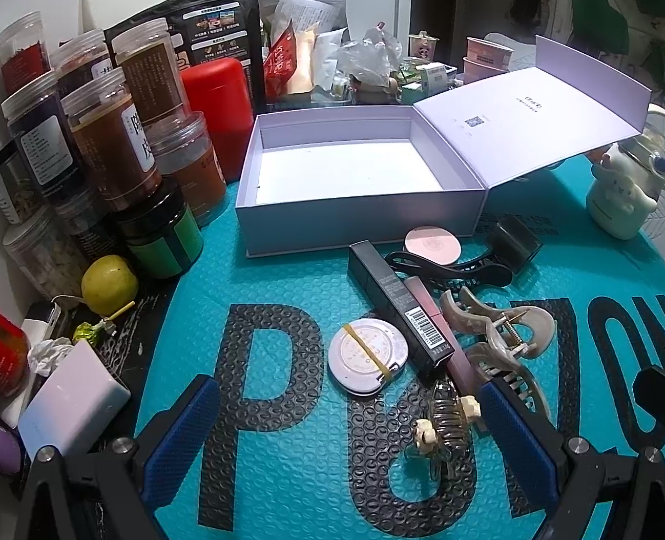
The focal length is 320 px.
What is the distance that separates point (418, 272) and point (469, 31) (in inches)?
146.13

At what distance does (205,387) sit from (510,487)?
0.19 m

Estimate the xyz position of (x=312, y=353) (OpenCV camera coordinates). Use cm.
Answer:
(-1.5, 6.0, 21.9)

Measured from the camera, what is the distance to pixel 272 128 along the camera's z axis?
40.3 cm

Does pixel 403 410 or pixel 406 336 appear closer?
pixel 403 410

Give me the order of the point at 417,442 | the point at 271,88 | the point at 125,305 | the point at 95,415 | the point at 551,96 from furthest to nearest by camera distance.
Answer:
the point at 271,88, the point at 551,96, the point at 125,305, the point at 95,415, the point at 417,442

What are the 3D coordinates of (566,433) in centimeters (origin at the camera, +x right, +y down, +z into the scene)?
(17.0, 11.7, 15.8)

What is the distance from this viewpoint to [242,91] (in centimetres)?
32.3

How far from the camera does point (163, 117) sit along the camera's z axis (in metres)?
0.25

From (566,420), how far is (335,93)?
1.735ft

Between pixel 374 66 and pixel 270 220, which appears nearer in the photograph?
pixel 270 220

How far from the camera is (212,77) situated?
0.28 meters

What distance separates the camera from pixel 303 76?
0.43m

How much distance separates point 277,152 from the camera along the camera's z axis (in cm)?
41.5

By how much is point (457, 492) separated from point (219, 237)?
0.997 feet

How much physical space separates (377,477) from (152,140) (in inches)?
13.10

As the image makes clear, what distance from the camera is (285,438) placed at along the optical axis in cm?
17.6

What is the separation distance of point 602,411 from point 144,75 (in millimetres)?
493

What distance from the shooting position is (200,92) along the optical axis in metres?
0.29

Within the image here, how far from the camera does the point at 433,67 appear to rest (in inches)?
17.97

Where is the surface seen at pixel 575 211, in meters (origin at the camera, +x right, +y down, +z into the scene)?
(0.329, -0.085, 0.331)

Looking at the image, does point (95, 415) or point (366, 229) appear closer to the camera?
point (95, 415)

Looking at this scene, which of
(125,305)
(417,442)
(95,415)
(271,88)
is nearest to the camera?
(417,442)
